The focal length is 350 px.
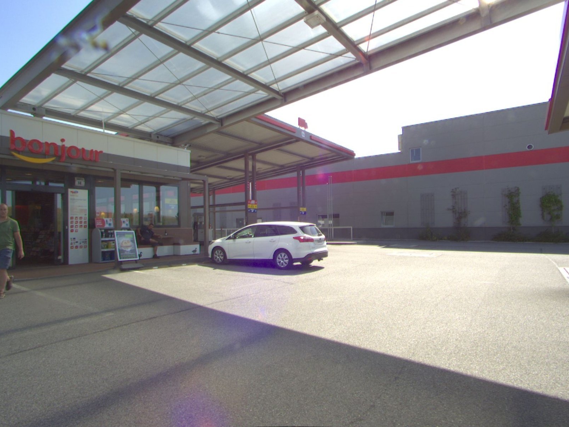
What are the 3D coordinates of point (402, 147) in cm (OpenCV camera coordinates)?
(1004, -543, 2970)

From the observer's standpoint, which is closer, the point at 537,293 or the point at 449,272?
the point at 537,293

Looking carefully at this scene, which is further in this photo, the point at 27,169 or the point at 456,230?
the point at 456,230

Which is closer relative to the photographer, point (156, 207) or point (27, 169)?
point (27, 169)

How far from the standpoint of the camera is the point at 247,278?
370 inches

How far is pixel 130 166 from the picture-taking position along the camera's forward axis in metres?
11.4

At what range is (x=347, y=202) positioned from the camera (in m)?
31.9

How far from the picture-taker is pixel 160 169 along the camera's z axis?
12.3 meters

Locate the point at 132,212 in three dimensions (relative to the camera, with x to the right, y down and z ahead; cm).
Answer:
(-779, -3, 1798)

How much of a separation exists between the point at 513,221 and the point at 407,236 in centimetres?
750

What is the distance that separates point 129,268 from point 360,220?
23574mm

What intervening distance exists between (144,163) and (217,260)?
4747mm

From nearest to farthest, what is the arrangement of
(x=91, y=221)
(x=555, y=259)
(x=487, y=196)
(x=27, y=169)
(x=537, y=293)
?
1. (x=537, y=293)
2. (x=27, y=169)
3. (x=91, y=221)
4. (x=555, y=259)
5. (x=487, y=196)

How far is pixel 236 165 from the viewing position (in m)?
26.6

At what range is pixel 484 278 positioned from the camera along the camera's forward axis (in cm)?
961

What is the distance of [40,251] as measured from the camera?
13.2 metres

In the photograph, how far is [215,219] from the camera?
109 feet

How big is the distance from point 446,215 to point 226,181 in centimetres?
1889

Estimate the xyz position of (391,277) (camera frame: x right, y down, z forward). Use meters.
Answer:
(2.99, 1.72, 9.72)

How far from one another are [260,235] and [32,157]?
653 centimetres

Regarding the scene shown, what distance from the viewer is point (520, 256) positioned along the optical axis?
15624mm

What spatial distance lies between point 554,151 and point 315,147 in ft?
52.7

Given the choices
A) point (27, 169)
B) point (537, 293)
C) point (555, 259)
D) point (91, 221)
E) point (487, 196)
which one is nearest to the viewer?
point (537, 293)
